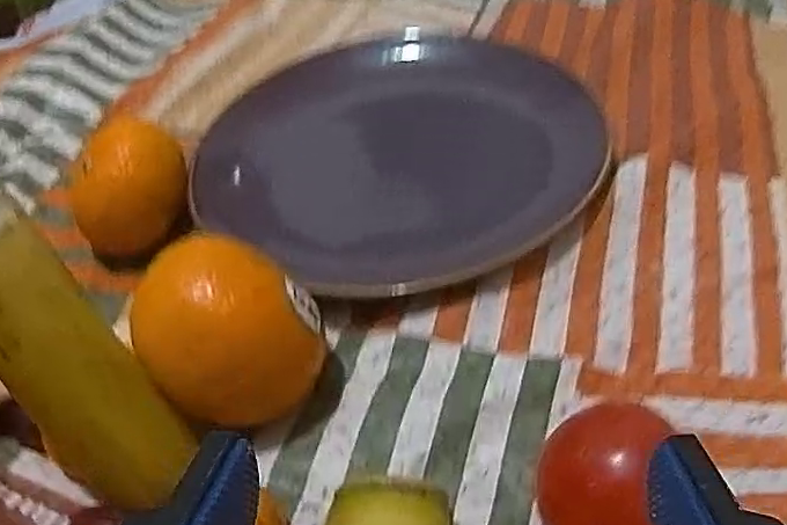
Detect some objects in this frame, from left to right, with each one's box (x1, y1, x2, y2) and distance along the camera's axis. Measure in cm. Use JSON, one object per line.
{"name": "orange fruit", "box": [68, 114, 186, 260], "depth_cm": 29.0}
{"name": "orange fruit", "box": [128, 232, 326, 429], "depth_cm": 20.8}
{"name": "gray plate", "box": [190, 31, 610, 298], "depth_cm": 33.4}

